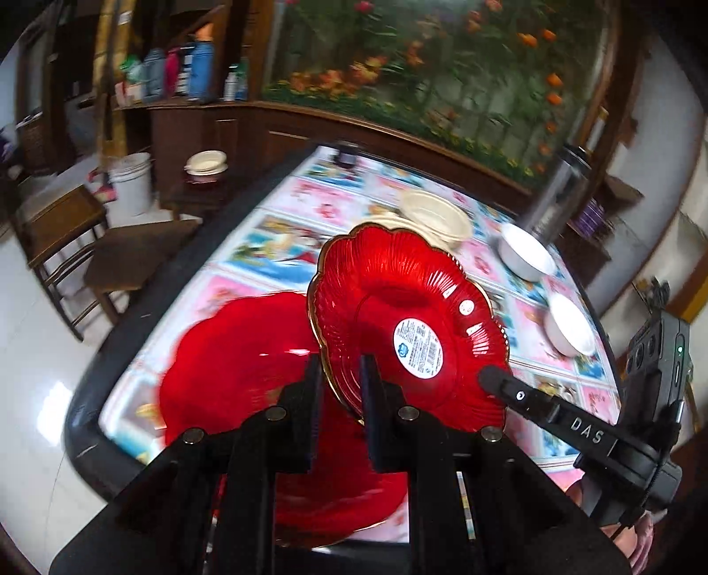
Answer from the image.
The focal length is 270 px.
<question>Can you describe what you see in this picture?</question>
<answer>A black gripper is in front of shiny red scalloped dishes at a table with a colorful picture-patterned cover, with pale bowls further back and wooden chairs on a tiled floor to the left.</answer>
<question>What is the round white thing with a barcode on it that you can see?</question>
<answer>It is a sticker on a shiny red dish.</answer>
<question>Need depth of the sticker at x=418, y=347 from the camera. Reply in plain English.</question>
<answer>The camera depth at the sticker at x=418, y=347 is 7 inches.</answer>
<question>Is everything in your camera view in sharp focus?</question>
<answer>No, parts of the picture are blurry, including the background.</answer>
